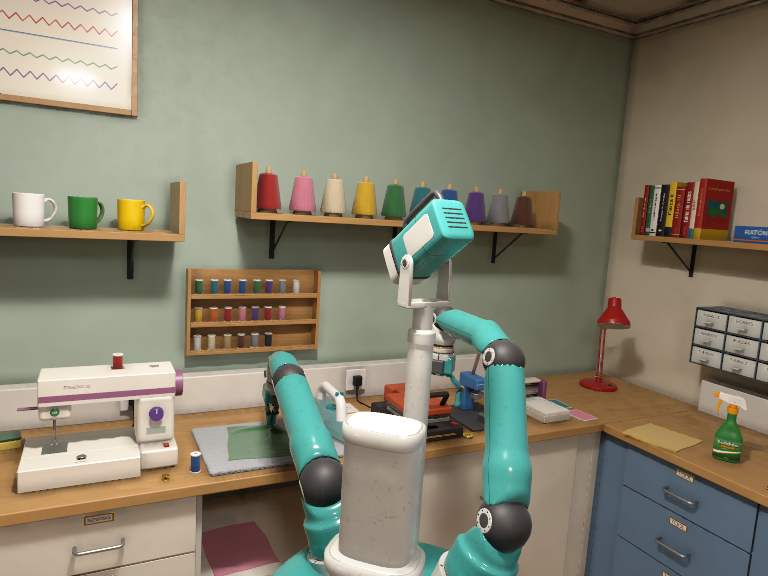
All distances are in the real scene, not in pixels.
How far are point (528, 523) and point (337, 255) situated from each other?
4.452 feet

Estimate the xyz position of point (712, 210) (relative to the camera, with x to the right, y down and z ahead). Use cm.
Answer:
(129.5, -30.6, 227.0)

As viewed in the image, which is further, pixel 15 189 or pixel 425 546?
pixel 15 189

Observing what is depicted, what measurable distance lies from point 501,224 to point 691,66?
1.140 m

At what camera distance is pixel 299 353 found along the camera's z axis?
7.367 feet

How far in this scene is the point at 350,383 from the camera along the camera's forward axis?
2.276m

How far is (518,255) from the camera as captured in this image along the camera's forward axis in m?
2.663

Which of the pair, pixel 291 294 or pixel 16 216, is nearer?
pixel 16 216

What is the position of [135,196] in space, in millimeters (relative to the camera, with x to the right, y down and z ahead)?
(-822, -303, 1904)

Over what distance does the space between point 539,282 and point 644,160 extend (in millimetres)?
764

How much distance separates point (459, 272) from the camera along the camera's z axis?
2.529 meters

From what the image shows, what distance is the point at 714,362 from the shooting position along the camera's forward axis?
7.409ft

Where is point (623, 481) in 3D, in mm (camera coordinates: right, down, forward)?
(897, 725, 2158)

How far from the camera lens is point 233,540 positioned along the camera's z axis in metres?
1.894

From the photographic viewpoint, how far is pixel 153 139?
6.246ft

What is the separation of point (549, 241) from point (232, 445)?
5.692 feet

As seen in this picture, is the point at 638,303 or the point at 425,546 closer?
the point at 425,546

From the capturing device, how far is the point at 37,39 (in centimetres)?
171.3

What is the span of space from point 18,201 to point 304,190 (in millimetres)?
829

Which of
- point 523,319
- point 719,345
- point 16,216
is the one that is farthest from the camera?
point 523,319

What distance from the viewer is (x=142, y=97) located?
187.1 cm

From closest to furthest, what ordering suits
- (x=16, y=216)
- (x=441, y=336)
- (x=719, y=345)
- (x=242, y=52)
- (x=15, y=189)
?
(x=441, y=336), (x=16, y=216), (x=15, y=189), (x=242, y=52), (x=719, y=345)

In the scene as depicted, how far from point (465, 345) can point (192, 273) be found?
123.2 centimetres
